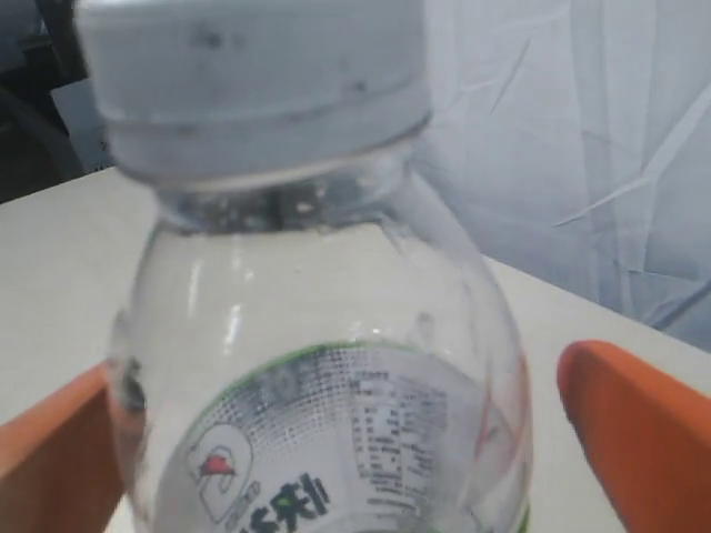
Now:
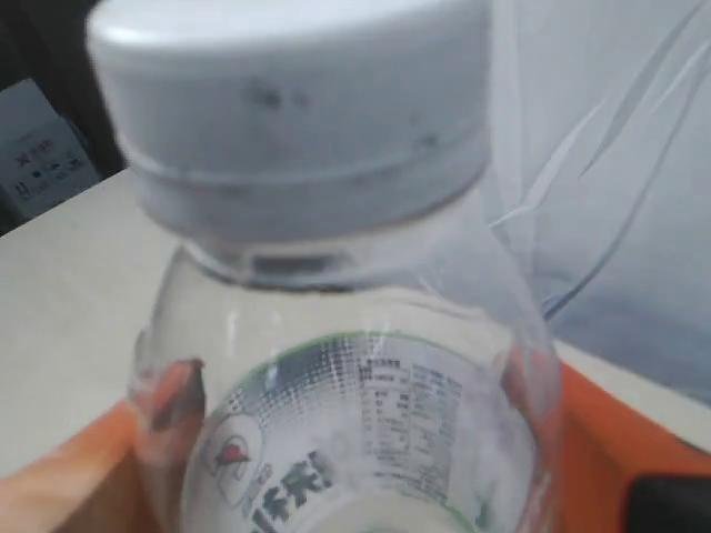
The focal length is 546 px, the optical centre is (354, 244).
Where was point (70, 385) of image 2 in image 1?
[78, 306]
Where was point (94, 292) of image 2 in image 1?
[131, 227]
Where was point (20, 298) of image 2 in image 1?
[57, 225]
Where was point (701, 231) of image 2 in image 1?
out of view
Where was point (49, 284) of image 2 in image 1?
[89, 217]
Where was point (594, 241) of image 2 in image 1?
out of view
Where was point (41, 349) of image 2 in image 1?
[61, 270]
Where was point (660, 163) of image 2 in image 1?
out of view
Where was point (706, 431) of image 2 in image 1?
out of view
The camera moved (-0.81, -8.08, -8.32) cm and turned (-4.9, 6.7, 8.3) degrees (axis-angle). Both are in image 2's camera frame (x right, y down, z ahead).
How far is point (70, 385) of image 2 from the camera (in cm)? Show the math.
In image 1: (78, 306)
Lens distortion: small
Corrected for the turn = (78, 306) rotated by (4.9, -6.7, -8.3) degrees = (5, 308)
Shift in y = 308 - 385 = -77 px
Pixels from centre = 308 - 244 = 64 px
Depth = (focal length · move down - pixels from centre · move ahead) / shift = (546 · (-8.08) - 64 · (-8.32)) / (-77) = (-4411.68 - (-532.48)) / (-77) = -3879.2 / (-77) = 50.4 cm
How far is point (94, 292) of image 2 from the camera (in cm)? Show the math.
In image 1: (131, 227)
Lens distortion: small
Corrected for the turn = (131, 227) rotated by (4.9, -6.7, -8.3) degrees = (48, 217)
Shift in y = 217 - 292 = -75 px
Pixels from centre = 217 - 244 = -27 px
Depth = (focal length · move down - pixels from centre · move ahead) / shift = (546 · (-8.08) - (-27) · (-8.32)) / (-75) = (-4411.68 - 224.64) / (-75) = -4636.32 / (-75) = 61.8 cm
